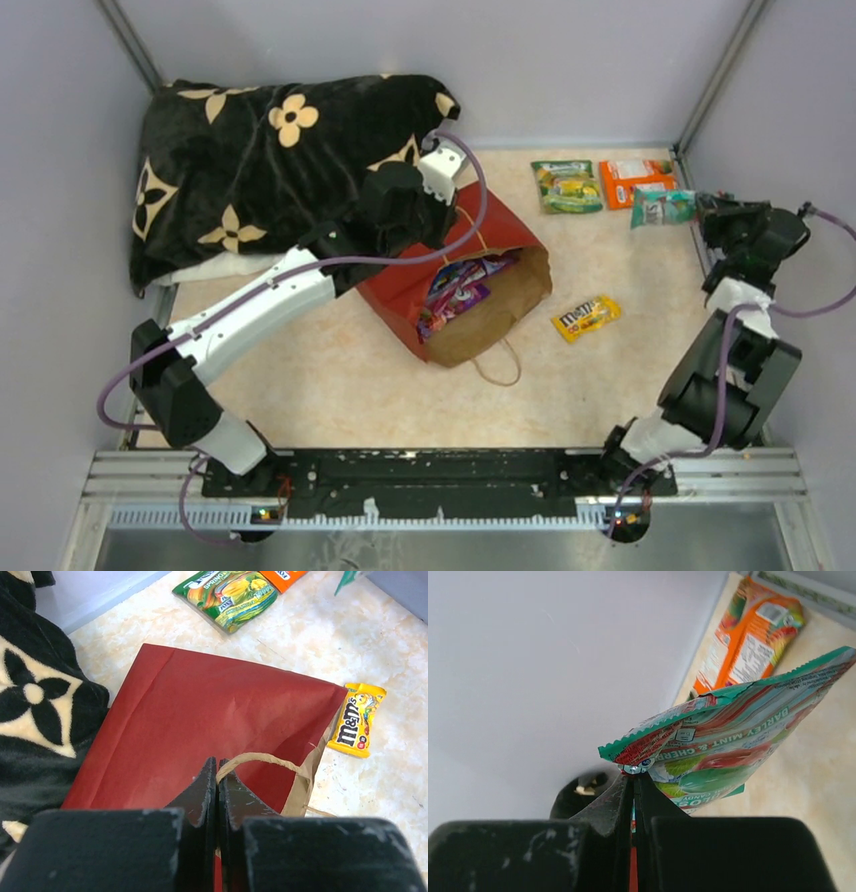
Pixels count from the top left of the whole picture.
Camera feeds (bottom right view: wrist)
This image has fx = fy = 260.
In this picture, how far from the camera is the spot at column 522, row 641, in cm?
43
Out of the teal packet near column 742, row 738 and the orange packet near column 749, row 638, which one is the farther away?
orange packet
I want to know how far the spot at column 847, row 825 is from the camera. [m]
0.23
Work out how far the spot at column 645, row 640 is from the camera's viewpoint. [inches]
19
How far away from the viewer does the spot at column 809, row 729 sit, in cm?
27
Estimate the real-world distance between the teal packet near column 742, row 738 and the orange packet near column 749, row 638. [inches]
9
